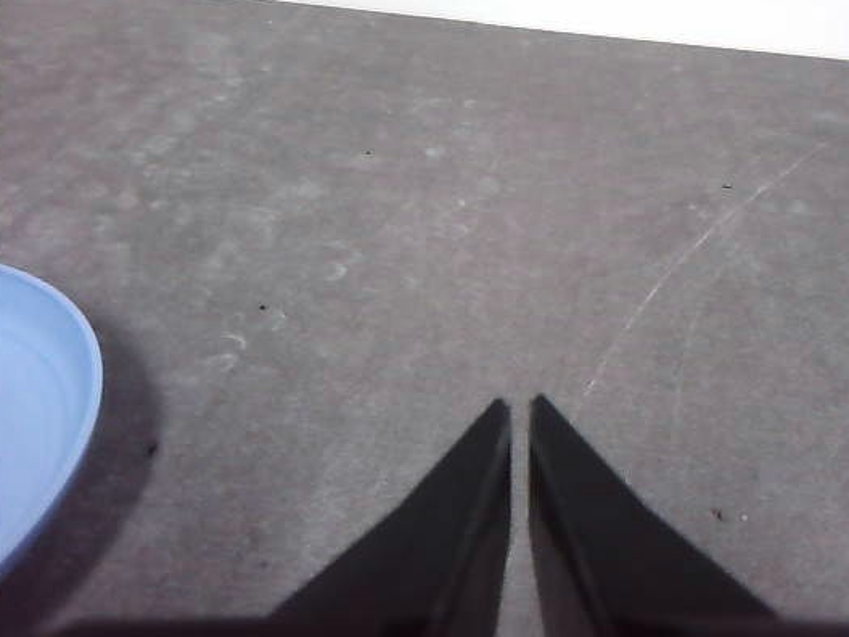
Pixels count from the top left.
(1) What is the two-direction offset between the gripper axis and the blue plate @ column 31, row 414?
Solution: Left: 6.7 in, down: 2.9 in
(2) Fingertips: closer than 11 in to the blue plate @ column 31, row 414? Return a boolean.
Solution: True
